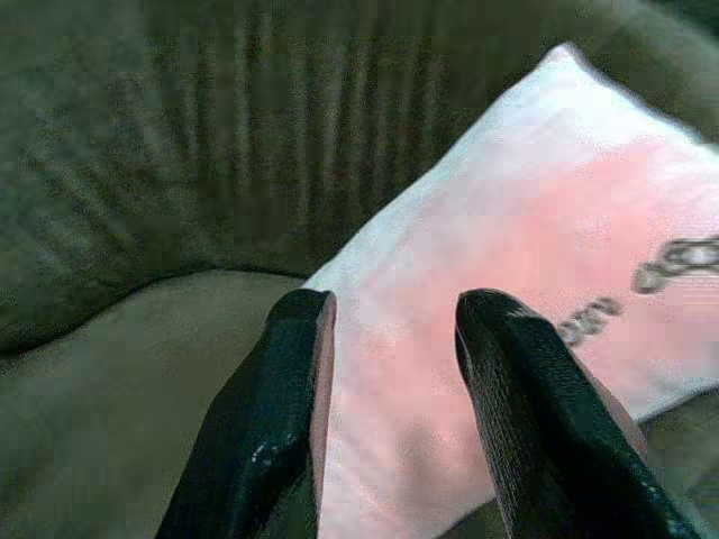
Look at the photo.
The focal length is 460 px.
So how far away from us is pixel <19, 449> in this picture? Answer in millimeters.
Close to 412 mm.

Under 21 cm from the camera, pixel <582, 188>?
Nope.

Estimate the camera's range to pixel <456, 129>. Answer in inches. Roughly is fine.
Maybe 17 in.

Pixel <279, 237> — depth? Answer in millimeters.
Roughly 528 mm from the viewpoint.

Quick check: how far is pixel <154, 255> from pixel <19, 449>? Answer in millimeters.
I get 227 mm.

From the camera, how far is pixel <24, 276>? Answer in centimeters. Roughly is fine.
Estimated at 46 cm.

